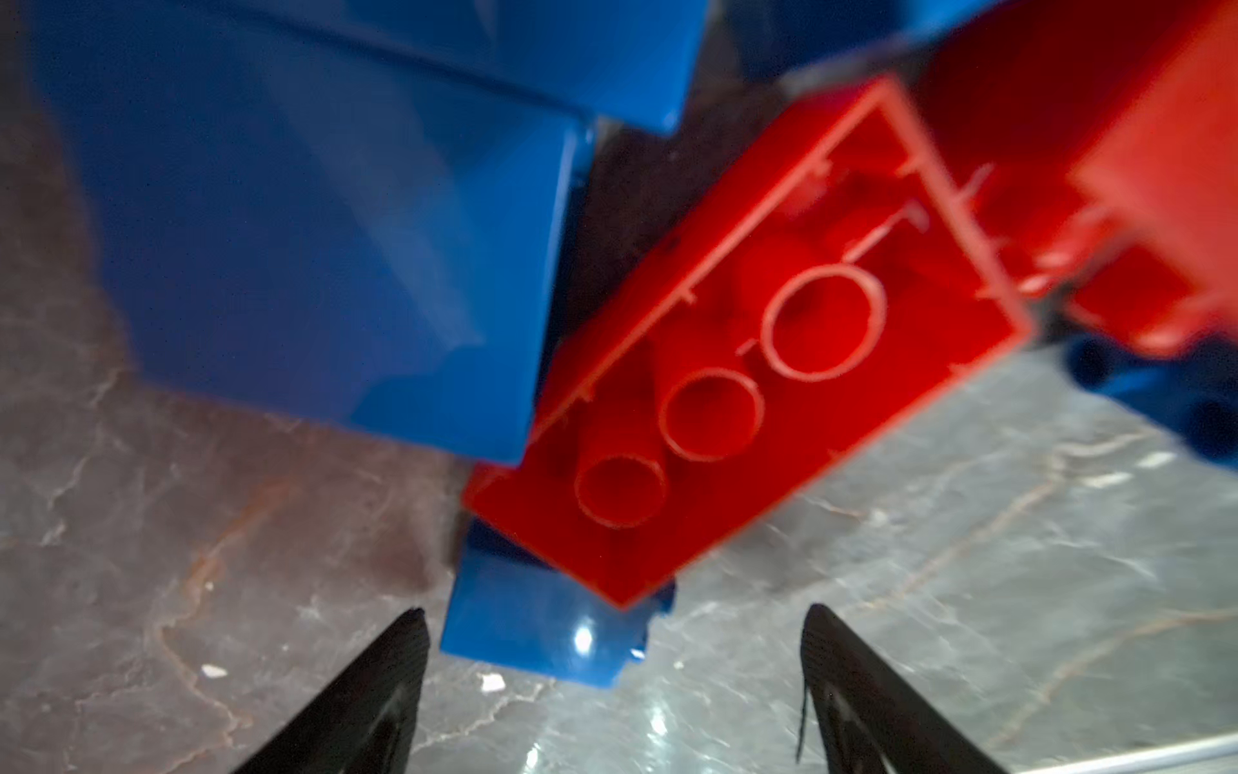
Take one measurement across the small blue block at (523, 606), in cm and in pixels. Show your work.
Real span ≈ 4.0 cm
Edges: (454, 584), (645, 647)
Span in the image = √((645 - 454)² + (647 - 584)²) = 201 px
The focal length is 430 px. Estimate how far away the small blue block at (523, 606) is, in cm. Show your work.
Distance = focal length × real span / span in the image = 430 × 4.0 / 201 = 8.6 cm
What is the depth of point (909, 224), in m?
0.05
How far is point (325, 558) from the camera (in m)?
0.10
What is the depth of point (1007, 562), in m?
0.10
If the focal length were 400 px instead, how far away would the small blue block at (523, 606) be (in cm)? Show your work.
Distance = focal length × real span / span in the image = 400 × 4.0 / 201 = 8.0 cm
